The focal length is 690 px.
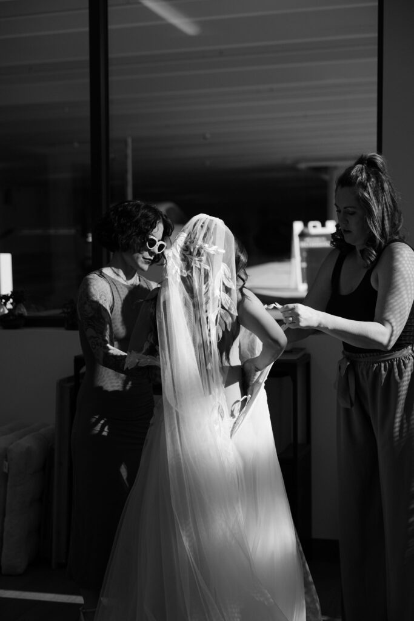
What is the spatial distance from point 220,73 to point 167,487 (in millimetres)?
2889

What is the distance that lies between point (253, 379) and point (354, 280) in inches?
18.0

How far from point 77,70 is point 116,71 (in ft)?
1.00

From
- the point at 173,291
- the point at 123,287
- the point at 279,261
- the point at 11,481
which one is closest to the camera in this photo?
the point at 173,291

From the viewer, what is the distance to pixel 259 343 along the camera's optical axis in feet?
7.38

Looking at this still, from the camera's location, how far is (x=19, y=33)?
4301 mm

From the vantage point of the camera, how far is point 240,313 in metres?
2.04

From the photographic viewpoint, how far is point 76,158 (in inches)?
173

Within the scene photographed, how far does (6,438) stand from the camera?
3248mm

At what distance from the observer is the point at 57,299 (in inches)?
161

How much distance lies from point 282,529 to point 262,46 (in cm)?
286

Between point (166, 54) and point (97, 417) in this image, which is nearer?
point (97, 417)

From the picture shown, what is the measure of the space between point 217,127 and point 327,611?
2.89 metres

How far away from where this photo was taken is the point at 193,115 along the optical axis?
4348 millimetres

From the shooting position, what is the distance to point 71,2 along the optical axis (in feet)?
13.4

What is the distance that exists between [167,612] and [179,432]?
501 millimetres

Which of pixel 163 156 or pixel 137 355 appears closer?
pixel 137 355

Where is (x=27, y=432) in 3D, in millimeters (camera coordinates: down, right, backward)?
(594, -873, -3363)

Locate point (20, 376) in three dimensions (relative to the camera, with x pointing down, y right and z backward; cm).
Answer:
(35, -99, -368)

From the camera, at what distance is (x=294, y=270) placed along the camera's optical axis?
404 cm

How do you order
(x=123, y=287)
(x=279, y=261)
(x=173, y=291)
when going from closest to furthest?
(x=173, y=291), (x=123, y=287), (x=279, y=261)

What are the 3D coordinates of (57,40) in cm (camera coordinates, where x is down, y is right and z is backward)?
(-166, -92, -426)

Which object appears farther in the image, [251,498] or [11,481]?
[11,481]
